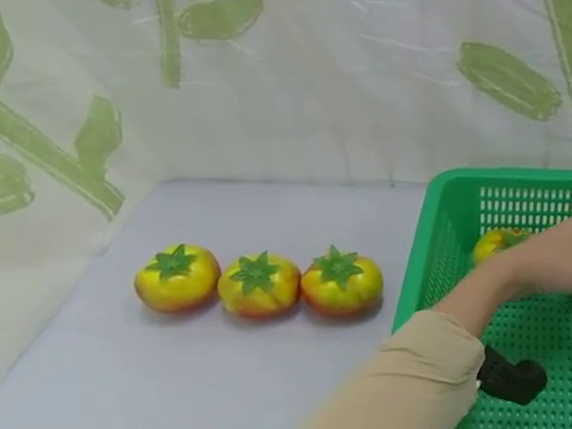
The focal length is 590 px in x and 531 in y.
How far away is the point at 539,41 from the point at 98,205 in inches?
19.32

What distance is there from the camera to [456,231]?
561 millimetres

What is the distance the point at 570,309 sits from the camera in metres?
0.514

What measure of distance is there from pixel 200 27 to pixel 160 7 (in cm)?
3.7

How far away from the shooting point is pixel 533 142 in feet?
2.001

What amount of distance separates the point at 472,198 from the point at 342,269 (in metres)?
0.148

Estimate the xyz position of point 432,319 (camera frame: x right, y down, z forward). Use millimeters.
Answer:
(89, 74, 365)

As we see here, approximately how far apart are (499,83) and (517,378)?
0.346 meters

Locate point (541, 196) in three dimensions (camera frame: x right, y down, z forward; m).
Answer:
(0.240, -0.020, 0.535)

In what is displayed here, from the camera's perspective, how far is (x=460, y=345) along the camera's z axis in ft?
1.145

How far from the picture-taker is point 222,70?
66.4 cm

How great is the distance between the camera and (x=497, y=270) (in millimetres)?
393

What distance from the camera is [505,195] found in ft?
1.800

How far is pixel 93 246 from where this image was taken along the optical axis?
0.719 meters

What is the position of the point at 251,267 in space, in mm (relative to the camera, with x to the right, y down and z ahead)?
(-29, 55, 583)

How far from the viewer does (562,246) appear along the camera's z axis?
40.8 centimetres

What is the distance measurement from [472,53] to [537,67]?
0.219 feet
